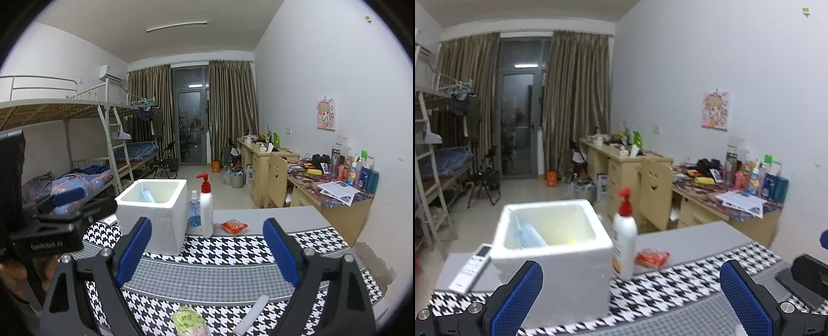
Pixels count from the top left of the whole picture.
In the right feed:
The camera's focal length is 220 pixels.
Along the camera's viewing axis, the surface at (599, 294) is 30 cm out.
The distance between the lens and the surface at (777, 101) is 106 cm.
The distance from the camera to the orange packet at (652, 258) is 48 cm.
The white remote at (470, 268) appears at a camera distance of 36 cm.
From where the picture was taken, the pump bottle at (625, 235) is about 40 cm away.
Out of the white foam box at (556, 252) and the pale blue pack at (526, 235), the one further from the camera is the pale blue pack.
